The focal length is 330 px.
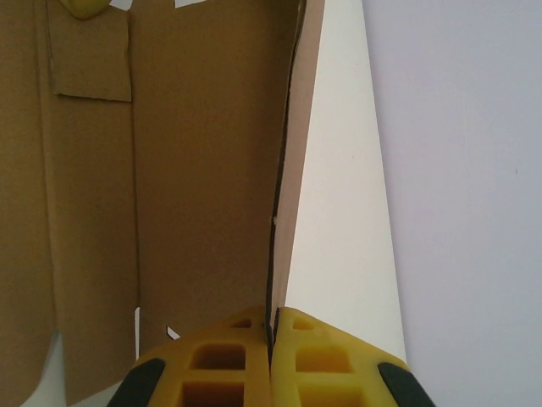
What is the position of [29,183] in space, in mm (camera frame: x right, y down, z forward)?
(-108, -9, 145)

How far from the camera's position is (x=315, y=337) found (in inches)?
2.88

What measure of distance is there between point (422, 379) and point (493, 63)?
536 millimetres

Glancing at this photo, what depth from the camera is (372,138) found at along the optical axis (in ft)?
1.626

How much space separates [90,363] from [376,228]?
41.4 cm

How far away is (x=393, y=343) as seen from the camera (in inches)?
21.34

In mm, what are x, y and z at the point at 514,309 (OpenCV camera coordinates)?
(348, 152, 472)

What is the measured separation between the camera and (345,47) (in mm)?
432

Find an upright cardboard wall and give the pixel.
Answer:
(284, 195)

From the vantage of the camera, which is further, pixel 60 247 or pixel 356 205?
pixel 356 205

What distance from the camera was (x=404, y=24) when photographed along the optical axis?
462 millimetres

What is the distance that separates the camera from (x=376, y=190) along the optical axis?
0.502m

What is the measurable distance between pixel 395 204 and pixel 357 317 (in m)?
0.205

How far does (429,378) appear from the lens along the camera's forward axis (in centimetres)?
59.3

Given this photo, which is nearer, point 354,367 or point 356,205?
point 354,367

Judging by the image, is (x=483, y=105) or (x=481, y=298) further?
(x=481, y=298)

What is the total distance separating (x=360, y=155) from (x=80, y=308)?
38.2cm

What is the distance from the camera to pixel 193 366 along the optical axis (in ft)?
0.209
